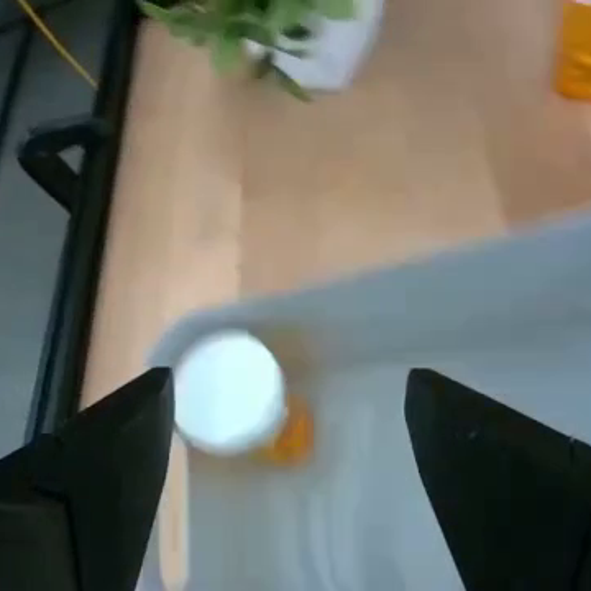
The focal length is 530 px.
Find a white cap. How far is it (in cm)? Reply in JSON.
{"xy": [230, 411], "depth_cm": 20.1}
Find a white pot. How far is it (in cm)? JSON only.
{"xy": [340, 43], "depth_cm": 29.6}
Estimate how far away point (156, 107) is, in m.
0.401
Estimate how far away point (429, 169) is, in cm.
28.5
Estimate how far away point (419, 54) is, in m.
0.324
